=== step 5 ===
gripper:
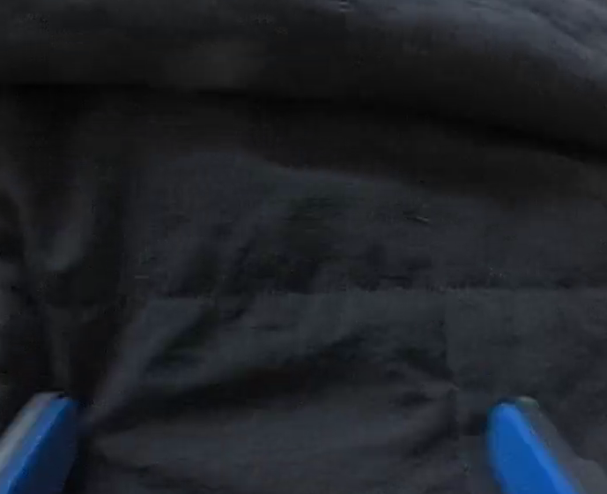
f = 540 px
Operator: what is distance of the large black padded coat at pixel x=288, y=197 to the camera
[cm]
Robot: 13.9 cm
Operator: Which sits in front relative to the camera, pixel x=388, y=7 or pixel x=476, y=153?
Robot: Pixel x=388, y=7
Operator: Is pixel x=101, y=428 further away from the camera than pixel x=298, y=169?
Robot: No
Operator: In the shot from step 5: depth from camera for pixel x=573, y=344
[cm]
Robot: 14.0 cm
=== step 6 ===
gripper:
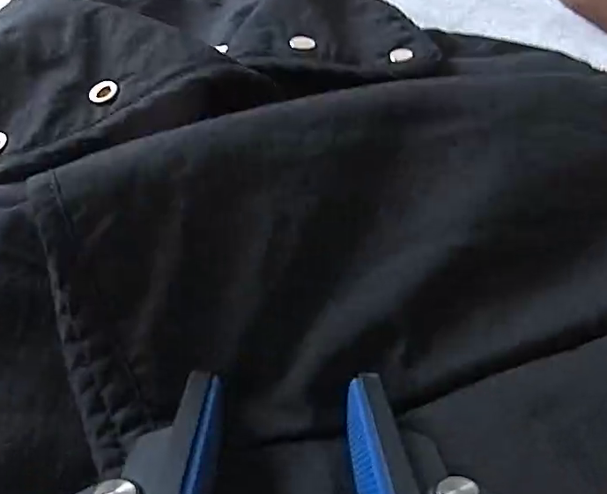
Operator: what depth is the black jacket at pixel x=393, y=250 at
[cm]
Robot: 13.9 cm
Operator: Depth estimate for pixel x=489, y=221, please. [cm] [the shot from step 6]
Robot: 14.1 cm
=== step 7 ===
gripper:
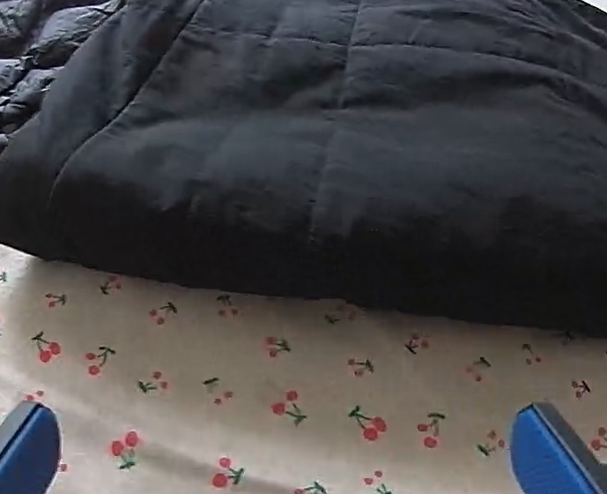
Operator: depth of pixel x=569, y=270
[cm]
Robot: 23.8 cm
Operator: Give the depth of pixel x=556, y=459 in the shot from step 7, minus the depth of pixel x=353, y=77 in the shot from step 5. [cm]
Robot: -5.3 cm
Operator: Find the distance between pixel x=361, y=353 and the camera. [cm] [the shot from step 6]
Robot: 12.5 cm
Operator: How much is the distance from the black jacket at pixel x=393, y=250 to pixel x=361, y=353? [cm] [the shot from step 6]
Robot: 2.9 cm
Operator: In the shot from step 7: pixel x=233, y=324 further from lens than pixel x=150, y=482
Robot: Yes
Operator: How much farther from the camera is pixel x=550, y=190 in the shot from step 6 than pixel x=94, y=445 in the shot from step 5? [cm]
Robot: 4.2 cm
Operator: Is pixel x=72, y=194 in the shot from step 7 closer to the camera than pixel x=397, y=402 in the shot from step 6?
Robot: No
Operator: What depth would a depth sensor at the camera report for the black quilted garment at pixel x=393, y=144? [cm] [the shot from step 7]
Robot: 26.8 cm
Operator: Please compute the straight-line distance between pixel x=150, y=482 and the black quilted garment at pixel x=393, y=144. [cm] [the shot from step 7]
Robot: 19.5 cm
